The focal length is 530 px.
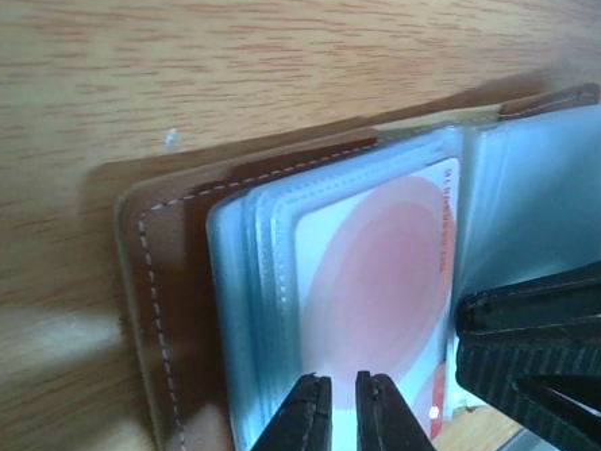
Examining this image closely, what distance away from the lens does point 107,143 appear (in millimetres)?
81

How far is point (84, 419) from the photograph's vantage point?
0.091 m

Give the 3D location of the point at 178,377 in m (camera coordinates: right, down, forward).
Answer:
(-0.021, 0.027, 0.096)

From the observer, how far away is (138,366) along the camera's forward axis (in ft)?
0.310

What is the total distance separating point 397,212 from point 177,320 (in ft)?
0.166

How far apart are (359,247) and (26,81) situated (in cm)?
6.5

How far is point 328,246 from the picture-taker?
102 millimetres

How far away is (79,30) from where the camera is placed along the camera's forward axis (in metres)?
0.074

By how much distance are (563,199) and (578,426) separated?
65 mm

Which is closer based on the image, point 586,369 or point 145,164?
point 145,164

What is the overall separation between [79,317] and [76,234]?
0.014m

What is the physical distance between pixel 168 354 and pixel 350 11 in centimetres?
7.3

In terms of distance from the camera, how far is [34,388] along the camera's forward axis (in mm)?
84

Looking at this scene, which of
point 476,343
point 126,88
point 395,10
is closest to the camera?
point 126,88

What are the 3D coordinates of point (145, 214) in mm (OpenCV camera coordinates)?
(-24, -2, 84)

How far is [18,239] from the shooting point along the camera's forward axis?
0.251ft

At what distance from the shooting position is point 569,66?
0.553 feet

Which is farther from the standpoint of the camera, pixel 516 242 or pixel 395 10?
pixel 516 242

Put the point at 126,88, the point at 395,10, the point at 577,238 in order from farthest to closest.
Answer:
1. the point at 577,238
2. the point at 395,10
3. the point at 126,88

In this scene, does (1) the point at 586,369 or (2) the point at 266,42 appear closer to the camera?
(2) the point at 266,42

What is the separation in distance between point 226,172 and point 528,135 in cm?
8.9

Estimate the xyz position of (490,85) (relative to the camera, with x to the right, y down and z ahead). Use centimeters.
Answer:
(5.3, -3.9, 14.2)

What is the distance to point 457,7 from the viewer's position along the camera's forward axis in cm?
12.4
